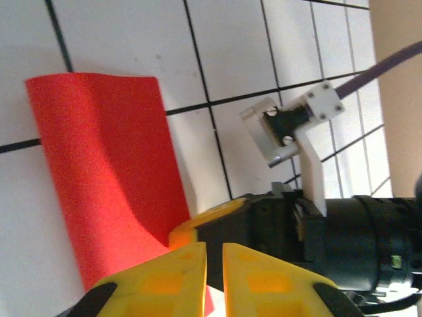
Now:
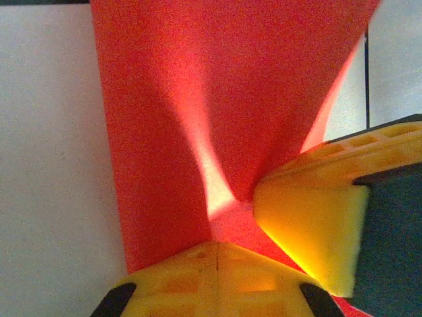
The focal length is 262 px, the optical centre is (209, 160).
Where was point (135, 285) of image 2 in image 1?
on the gripper
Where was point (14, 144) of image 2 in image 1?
out of view
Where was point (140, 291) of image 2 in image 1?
on the gripper
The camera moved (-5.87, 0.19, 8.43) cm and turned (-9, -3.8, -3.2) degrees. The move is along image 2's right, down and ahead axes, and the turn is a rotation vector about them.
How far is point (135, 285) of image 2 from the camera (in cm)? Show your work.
Same point in image 1: it moves with the camera, so can't triangulate
Depth ≈ 6.3 cm
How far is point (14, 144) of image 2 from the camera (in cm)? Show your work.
Same point in image 1: out of view, so can't triangulate
Depth ≈ 5.8 cm
